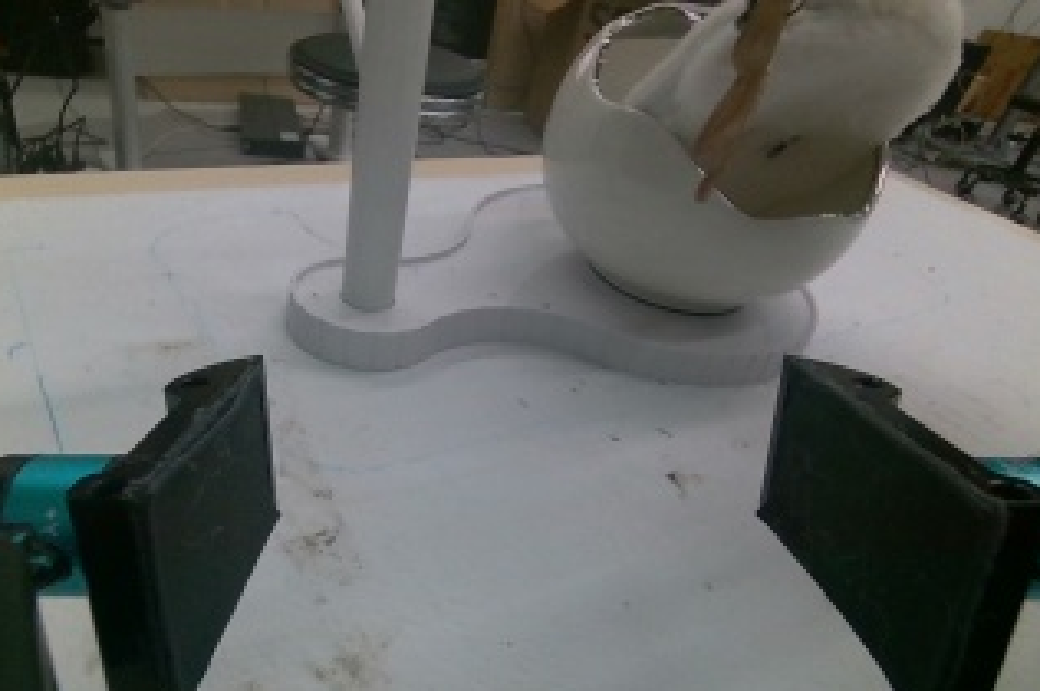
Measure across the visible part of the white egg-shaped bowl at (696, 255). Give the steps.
Real span ~ 12.3 cm
Edge pixels: (566, 79), (821, 270)
Span in the image = sqrt((821 - 566)**2 + (270 - 79)**2) = 319 px
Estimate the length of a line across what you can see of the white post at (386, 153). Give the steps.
Real span ~ 1.7 cm
Edge pixels: (357, 150), (410, 157)
Span in the image = sqrt((410 - 357)**2 + (157 - 150)**2) = 53 px
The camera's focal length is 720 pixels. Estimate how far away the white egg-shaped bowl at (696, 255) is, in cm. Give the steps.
Depth = focal length * real span / span in the image = 720 * 12.3 / 319 = 27.8 cm
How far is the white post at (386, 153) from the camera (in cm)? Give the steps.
Depth = focal length * real span / span in the image = 720 * 1.7 / 53 = 23.1 cm
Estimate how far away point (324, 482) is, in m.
0.205
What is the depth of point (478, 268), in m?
0.302
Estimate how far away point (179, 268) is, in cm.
28.5
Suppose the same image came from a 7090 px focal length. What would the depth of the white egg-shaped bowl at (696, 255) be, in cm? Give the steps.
Depth = focal length * real span / span in the image = 7090 * 12.3 / 319 = 273.4 cm
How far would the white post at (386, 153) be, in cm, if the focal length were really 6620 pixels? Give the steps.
Depth = focal length * real span / span in the image = 6620 * 1.7 / 53 = 212.3 cm
